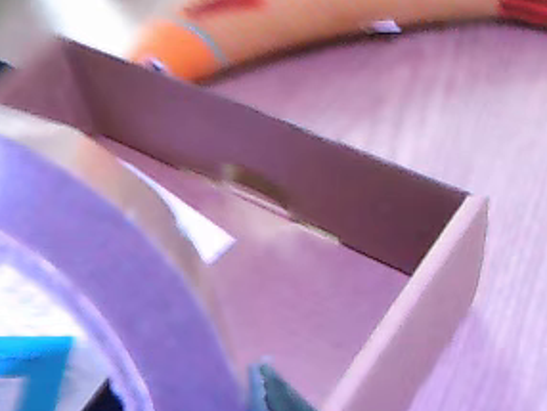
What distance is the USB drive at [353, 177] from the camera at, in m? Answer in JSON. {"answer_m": null}
What's the range from the camera to pixel [157, 159], in m? Answer in JSON. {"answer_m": 0.415}
